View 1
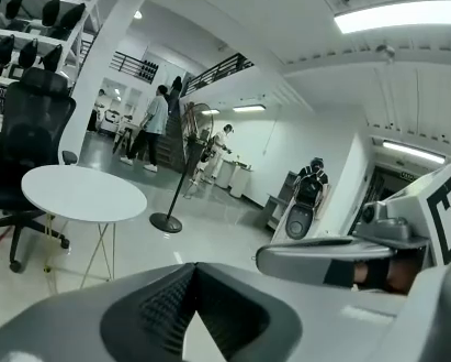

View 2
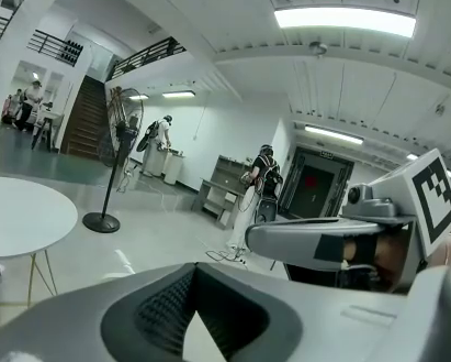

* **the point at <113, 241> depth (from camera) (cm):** 129
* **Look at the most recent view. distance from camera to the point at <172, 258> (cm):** 150
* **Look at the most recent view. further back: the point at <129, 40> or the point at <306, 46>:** point at <129, 40>
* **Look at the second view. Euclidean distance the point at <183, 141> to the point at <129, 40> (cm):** 528
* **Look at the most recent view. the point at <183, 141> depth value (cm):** 426
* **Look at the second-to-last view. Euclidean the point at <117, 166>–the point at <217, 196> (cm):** 191
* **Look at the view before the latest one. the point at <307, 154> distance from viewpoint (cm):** 328
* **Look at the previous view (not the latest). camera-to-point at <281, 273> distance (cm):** 12
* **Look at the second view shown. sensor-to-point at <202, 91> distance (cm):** 421
